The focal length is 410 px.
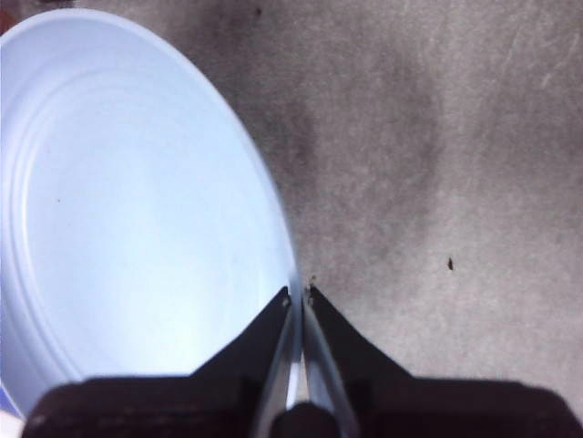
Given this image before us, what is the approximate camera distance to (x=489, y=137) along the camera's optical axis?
0.19m

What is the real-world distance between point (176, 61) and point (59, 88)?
61 mm

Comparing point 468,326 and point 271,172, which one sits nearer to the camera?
point 468,326

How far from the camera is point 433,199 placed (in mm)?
198

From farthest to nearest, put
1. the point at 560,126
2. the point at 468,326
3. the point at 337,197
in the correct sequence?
the point at 337,197
the point at 468,326
the point at 560,126

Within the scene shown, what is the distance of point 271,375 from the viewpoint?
0.271 feet

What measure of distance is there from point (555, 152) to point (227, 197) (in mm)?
140

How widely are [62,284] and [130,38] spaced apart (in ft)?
0.41

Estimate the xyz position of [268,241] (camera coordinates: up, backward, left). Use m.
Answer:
(-0.009, -0.151, 0.011)

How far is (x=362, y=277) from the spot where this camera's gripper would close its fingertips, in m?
0.10

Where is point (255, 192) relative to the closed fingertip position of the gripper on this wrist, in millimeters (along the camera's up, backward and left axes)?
(39, -27, 17)

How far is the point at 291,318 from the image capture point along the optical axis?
0.11 metres

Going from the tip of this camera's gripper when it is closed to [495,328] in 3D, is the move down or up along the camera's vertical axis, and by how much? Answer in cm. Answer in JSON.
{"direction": "down", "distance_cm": 2.2}

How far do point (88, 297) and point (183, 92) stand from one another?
11.4 cm

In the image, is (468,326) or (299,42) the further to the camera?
(299,42)

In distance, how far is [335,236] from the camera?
21.9 centimetres

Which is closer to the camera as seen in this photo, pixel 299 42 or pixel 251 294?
pixel 251 294

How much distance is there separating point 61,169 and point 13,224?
45mm

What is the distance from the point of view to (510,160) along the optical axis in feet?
0.60

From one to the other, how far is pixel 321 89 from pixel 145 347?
0.15 metres

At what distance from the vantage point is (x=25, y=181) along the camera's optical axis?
199mm

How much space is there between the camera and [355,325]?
0.22 metres

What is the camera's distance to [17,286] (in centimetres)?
20.8

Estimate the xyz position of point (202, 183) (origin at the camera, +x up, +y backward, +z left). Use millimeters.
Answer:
(13, -162, 38)

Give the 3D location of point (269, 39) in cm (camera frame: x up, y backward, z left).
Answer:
(9.8, -22.7, 1.6)

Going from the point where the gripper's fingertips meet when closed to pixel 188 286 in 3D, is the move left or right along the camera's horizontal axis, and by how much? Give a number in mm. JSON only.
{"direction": "left", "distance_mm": 48}

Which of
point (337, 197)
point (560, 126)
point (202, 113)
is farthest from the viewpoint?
point (337, 197)
